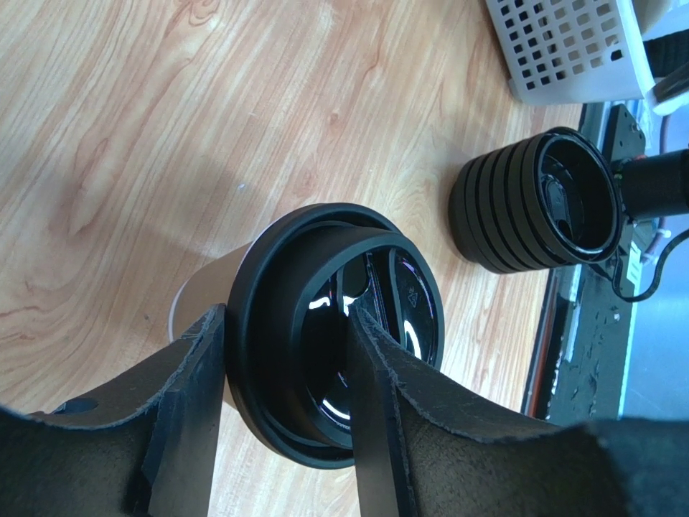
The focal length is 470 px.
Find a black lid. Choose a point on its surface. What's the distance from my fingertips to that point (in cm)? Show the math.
Where the fingertips would meet: pixel (286, 322), depth: about 14.9 cm
Black lid: pixel (331, 264), depth: about 13.5 cm
Ahead = object depth - fingertip depth = 13.5 - 14.9 = -1.4 cm
Right of the fingertips: about 1.3 cm
Down from the fingertips: about -1.8 cm
Straight-line distance = sqrt(ahead^2 + right^2 + down^2) = sqrt((-1.4)^2 + 1.3^2 + (-1.8)^2) = 2.6 cm
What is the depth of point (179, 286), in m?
0.227
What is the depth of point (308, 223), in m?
0.149
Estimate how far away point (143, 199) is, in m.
0.220
